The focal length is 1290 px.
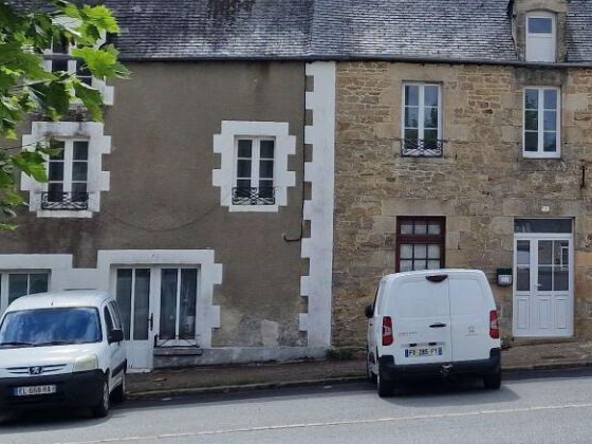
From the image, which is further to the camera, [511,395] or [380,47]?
[380,47]

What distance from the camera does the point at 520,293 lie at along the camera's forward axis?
21593 millimetres

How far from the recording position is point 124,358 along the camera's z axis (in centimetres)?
1784

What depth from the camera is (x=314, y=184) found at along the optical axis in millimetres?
21585

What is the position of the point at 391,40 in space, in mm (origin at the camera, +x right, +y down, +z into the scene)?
(1609, -3079, 22022)

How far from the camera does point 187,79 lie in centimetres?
2186

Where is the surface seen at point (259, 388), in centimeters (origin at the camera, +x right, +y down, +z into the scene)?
(-45, 229, 1853)

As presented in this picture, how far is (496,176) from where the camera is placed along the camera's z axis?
21564 millimetres

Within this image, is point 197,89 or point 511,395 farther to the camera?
point 197,89

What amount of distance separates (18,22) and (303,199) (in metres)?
15.6

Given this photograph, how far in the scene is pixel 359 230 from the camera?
21.6 m

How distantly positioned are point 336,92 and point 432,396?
7045mm

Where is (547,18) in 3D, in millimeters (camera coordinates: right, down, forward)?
(4300, -3519, 21967)

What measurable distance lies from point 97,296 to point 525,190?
24.8ft

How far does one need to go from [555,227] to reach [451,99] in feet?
9.20

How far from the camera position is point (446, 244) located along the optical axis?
2159cm

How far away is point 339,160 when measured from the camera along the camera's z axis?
70.8 feet

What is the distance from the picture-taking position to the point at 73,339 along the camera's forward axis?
54.7 feet

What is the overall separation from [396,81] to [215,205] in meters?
3.58

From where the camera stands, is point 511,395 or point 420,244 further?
point 420,244

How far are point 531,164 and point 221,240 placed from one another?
5.24m
